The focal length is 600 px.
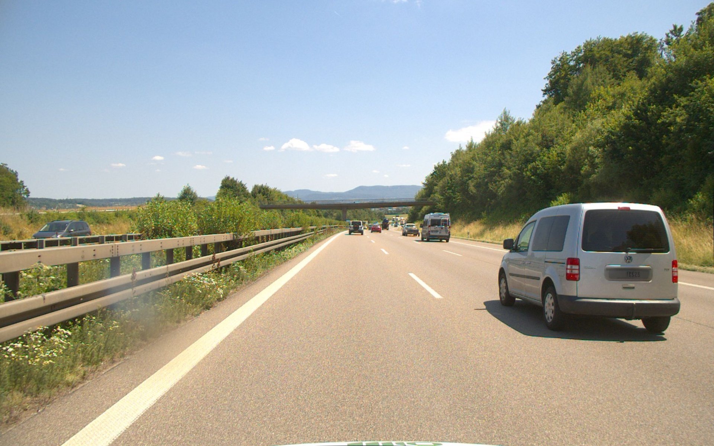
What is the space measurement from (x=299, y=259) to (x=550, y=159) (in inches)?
1690

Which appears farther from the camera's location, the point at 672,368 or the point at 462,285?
the point at 462,285

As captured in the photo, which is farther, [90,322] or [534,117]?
[534,117]

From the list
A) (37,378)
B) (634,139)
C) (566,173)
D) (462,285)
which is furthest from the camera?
(566,173)

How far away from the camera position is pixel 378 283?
1514 centimetres

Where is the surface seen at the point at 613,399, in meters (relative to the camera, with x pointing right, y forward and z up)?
(2.19, 5.26, -1.50)

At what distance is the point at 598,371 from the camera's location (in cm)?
627

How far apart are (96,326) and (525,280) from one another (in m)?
6.88

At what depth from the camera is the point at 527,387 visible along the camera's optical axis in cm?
566

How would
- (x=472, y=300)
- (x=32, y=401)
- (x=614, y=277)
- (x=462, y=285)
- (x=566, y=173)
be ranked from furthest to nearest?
1. (x=566, y=173)
2. (x=462, y=285)
3. (x=472, y=300)
4. (x=614, y=277)
5. (x=32, y=401)

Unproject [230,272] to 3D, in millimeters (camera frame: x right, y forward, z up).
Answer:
(-2916, 13257, -1120)

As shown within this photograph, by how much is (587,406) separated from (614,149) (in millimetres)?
46445

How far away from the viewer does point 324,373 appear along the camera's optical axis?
19.6 feet

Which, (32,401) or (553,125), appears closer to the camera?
(32,401)

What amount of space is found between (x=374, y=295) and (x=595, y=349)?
19.0ft

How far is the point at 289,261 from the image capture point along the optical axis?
22806mm

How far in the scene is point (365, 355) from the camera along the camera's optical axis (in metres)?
6.75

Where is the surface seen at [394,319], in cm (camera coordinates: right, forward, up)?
(49, 936, -149)

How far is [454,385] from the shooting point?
18.4 ft

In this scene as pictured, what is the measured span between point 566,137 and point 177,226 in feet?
165

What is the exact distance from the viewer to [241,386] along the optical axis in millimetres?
5483

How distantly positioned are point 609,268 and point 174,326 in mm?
5727

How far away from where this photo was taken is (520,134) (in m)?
76.2
